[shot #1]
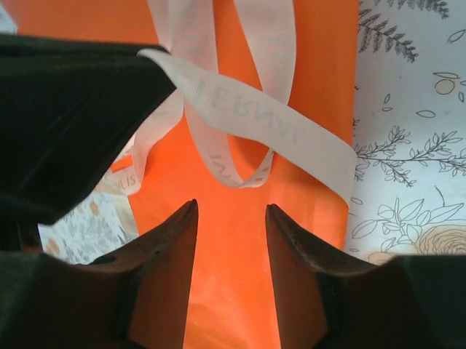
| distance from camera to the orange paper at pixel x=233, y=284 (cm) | 22.9 |
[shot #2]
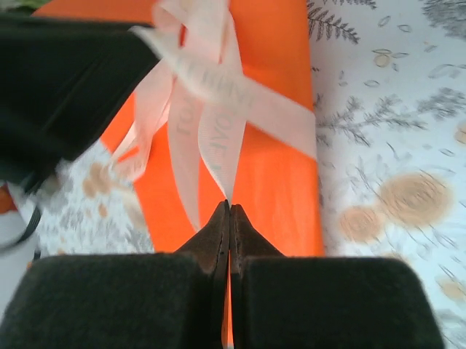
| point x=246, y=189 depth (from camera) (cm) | 22.6 |
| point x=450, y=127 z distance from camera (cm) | 16.6 |
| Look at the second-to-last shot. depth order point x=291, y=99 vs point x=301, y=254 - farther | point x=291, y=99 |
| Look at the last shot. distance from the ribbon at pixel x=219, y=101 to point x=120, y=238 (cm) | 33.0 |
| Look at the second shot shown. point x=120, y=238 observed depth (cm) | 41.8 |
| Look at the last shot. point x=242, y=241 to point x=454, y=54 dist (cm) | 15.9 |
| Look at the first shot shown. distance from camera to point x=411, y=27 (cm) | 13.4 |
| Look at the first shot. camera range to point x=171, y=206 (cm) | 23.9 |
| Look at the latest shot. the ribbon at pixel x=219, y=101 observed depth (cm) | 16.3 |
